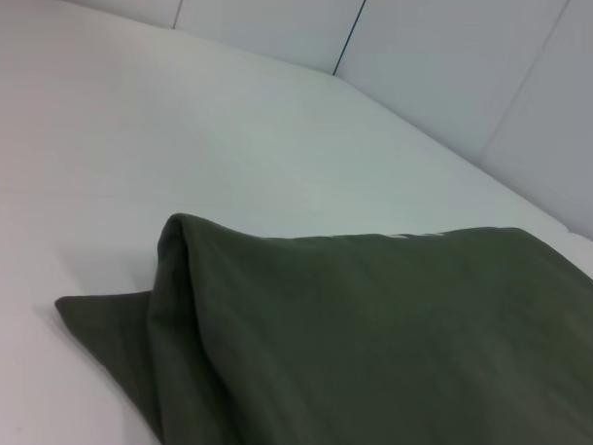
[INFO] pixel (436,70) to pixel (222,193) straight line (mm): 734
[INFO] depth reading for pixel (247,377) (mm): 268
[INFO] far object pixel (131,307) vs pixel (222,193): pixel (222,193)
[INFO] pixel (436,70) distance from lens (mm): 1099
